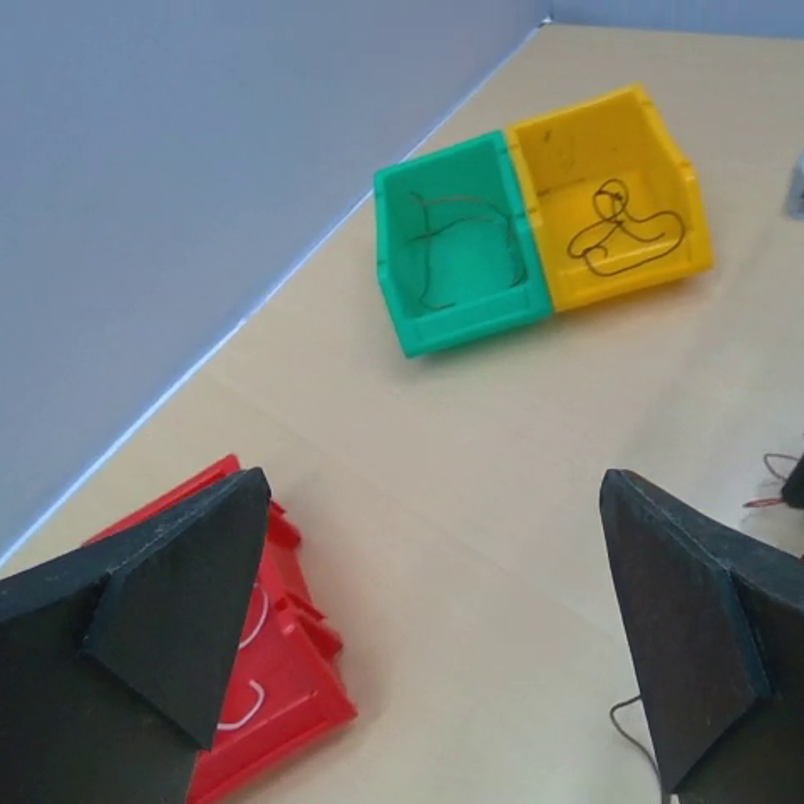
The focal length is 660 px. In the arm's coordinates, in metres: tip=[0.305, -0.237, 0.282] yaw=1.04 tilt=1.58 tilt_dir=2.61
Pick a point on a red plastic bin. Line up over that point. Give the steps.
Red plastic bin: at (283, 702)
Spot straight below the gripper: (606, 743)
Error right in the picture ≈ -0.180 m
Error up in the picture ≈ 0.029 m
Picture right, in the arm's axes = (cos(yaw), sin(yaw)) = (cos(1.04), sin(1.04)) = (0.506, 0.862)
Picture up, in the arm's axes = (-sin(yaw), cos(yaw)) = (-0.862, 0.506)
Move = error right × picture right + error up × picture up = -0.180 × (0.506, 0.862) + 0.029 × (-0.862, 0.506) = (-0.116, -0.140) m
Target = tip + move = (0.305, -0.237) + (-0.116, -0.140) = (0.189, -0.377) m
Length of the move = √((-0.116)² + (-0.140)²) = 0.182 m
Lined up before moving (within 0.02 m)? 0.182 ≥ 0.02, so no
